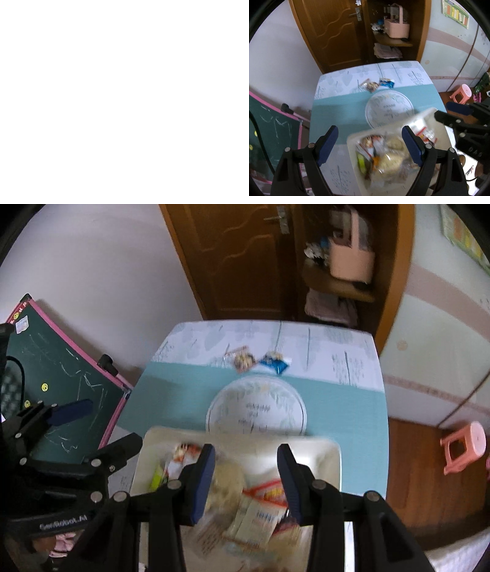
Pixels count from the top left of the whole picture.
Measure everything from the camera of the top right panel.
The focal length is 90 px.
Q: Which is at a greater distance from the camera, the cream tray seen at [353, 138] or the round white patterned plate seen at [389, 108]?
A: The round white patterned plate.
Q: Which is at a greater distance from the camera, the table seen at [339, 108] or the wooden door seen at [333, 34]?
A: The wooden door.
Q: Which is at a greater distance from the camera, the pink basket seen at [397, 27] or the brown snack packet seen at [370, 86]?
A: The pink basket.
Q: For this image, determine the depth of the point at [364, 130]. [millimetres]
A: ~344 millimetres.
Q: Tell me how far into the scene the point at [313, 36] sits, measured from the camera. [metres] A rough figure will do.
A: ~0.86 metres.
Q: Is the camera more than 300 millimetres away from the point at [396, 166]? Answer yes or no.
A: No.
